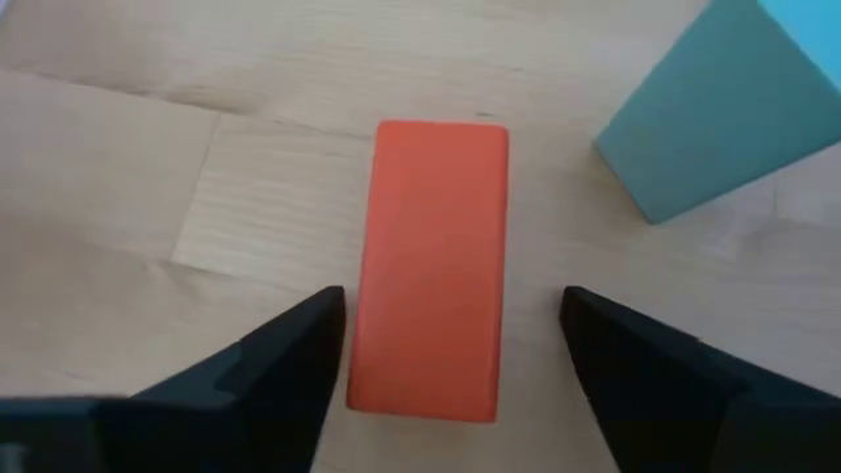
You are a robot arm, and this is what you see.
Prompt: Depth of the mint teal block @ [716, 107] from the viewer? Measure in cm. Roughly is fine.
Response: Maybe 8 cm.

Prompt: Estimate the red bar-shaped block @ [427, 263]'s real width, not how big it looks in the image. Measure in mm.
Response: Maybe 31 mm.

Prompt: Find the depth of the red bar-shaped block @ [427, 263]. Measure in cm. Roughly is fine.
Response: It's about 9 cm away.

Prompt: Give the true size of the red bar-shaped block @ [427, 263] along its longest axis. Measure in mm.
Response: It measures roughly 65 mm.

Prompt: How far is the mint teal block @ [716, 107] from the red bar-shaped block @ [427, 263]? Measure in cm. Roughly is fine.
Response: That's roughly 6 cm.

